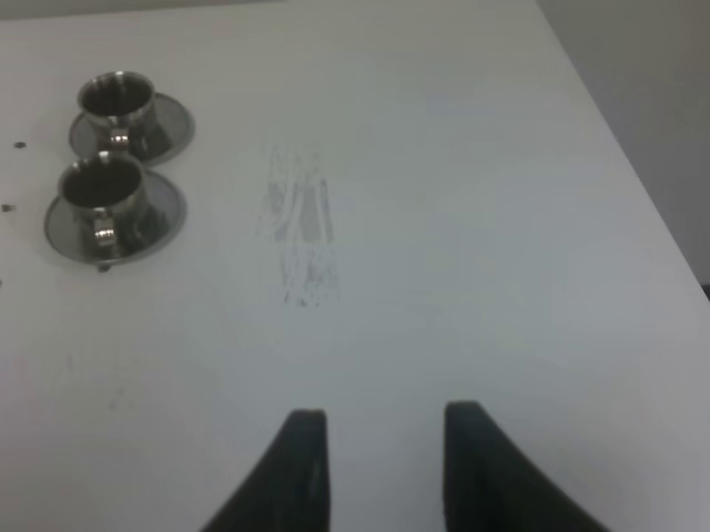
Estimate how far from the lens point (x=109, y=143) is.
508 millimeters
Estimate the camera's range to point (x=475, y=39).
652 millimeters
How far do you reckon point (x=600, y=85) is from point (x=475, y=39)?
127 millimeters
Please tell me whether point (x=600, y=85) or point (x=280, y=479) is farther from the camera.
point (x=600, y=85)
What's the z-distance of point (x=266, y=50) from the camera?
634 millimeters
Find the distance between point (x=448, y=132) and the camera.
562 millimeters
